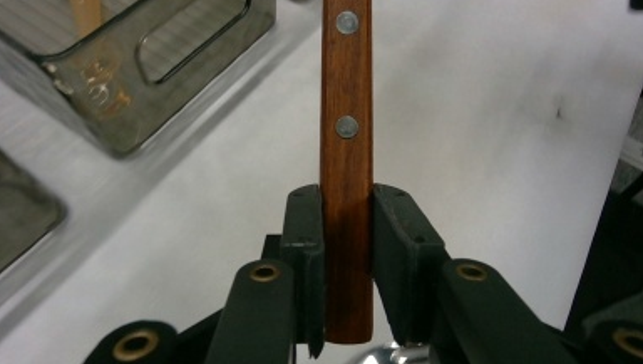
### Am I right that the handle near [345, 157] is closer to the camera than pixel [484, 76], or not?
yes

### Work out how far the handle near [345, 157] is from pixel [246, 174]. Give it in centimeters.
12.7 cm

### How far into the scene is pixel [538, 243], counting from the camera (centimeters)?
20.7 cm

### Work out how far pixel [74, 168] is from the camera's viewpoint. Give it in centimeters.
19.7 cm

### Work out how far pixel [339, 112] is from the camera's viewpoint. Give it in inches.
3.5 in

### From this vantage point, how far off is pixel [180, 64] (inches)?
7.7 in

